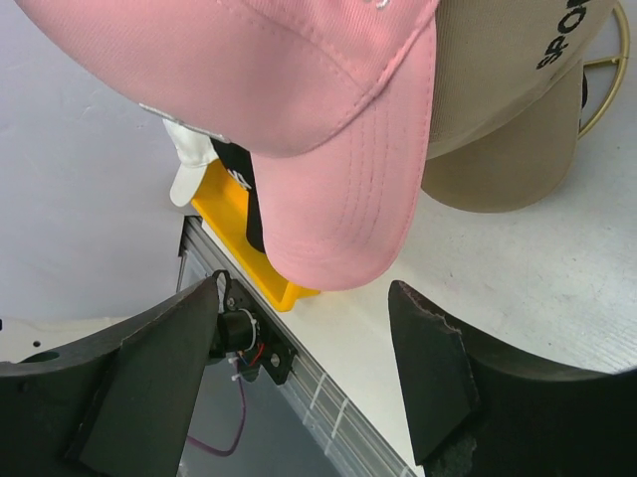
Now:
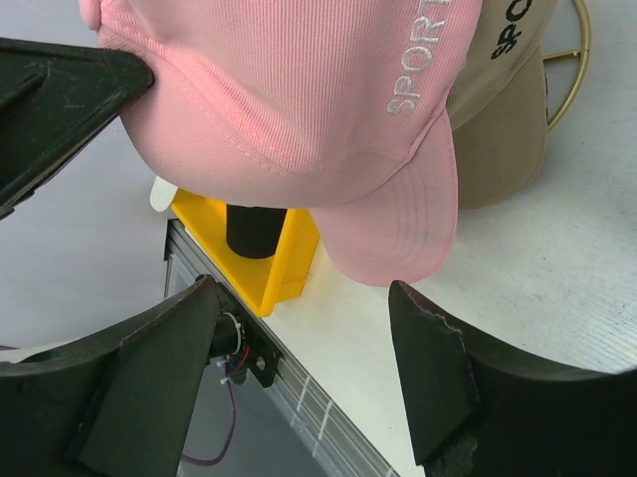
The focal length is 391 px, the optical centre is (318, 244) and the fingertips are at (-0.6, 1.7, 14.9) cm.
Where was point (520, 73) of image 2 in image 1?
[558, 83]
